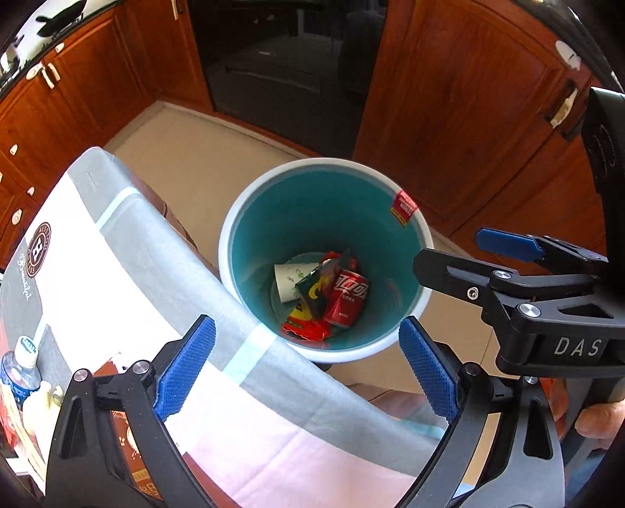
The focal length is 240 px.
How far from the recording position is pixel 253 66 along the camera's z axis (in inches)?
19.91

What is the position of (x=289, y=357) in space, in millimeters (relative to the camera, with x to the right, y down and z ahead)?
(-11, 71, 153)

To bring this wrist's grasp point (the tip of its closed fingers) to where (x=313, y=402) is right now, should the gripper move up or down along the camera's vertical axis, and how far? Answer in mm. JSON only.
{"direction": "down", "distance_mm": 65}

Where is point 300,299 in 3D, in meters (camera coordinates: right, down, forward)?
(-0.010, 0.086, 0.437)

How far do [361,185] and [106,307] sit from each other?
12.18 inches

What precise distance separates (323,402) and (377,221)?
0.248 meters

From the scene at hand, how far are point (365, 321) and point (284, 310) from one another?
0.508 feet

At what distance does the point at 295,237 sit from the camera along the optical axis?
0.412 meters

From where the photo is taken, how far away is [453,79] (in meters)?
0.273

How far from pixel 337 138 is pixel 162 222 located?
21.11 inches

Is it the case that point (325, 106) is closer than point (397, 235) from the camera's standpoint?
No

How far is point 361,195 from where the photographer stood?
302 millimetres

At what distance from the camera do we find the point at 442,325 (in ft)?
2.053

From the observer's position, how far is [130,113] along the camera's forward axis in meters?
0.809

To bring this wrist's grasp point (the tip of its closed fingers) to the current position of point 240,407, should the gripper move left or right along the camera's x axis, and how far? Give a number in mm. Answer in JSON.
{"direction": "left", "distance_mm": 44}

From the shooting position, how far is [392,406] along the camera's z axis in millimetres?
292

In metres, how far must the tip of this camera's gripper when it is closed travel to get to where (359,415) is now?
0.086

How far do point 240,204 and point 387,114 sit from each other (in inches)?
15.42

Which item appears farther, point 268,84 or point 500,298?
point 268,84

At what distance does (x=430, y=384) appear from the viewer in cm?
7.1

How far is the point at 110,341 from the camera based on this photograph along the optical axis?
0.474 feet

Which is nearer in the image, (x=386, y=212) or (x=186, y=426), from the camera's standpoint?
(x=186, y=426)

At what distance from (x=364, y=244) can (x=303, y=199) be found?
130 millimetres

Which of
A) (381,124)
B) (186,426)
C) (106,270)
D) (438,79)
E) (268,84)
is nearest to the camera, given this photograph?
(186,426)

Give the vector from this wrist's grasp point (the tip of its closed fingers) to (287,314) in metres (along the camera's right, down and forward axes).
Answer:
(-0.032, 0.077, 0.298)

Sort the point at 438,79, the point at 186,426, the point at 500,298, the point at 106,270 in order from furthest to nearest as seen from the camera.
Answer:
the point at 438,79 > the point at 106,270 > the point at 186,426 > the point at 500,298

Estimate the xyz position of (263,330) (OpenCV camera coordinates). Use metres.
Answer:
(-0.029, 0.054, 0.162)
